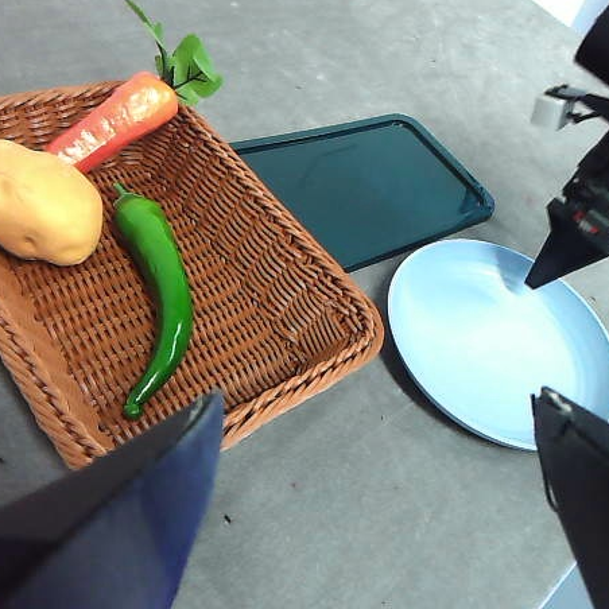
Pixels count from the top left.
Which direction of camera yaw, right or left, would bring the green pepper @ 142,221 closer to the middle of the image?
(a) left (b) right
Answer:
a
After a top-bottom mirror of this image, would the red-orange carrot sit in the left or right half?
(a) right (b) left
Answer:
b
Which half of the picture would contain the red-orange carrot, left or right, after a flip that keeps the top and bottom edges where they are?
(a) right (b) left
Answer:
a
